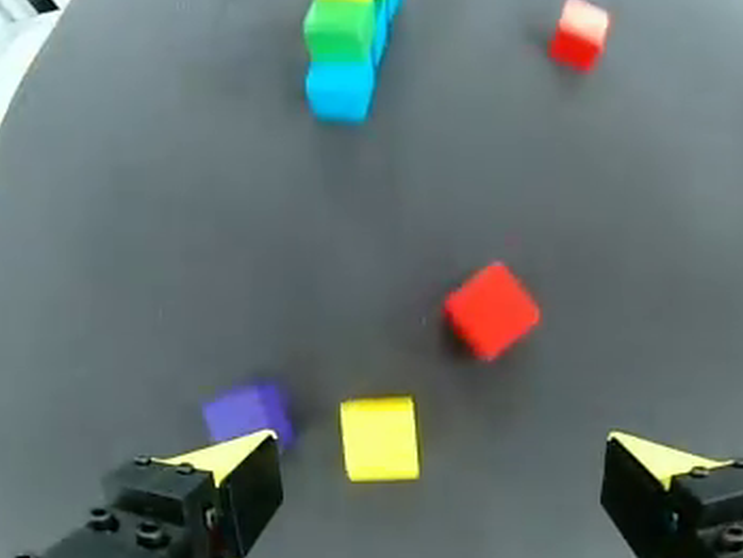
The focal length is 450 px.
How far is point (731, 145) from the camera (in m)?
0.26
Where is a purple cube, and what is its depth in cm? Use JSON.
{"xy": [245, 409], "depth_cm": 18.1}
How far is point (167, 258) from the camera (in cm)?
22.0
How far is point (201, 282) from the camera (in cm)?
21.9
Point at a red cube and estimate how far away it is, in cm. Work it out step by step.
Location: (488, 309)
Opposite edges: (460, 335), (522, 287)
Size in the image = sqrt((522 - 460)^2 + (335 - 287)^2) = 78 px
Physical size: about 3.5 cm
Depth = focal length * physical size / size in the image = 450 * 3.5 / 78 = 20.2 cm
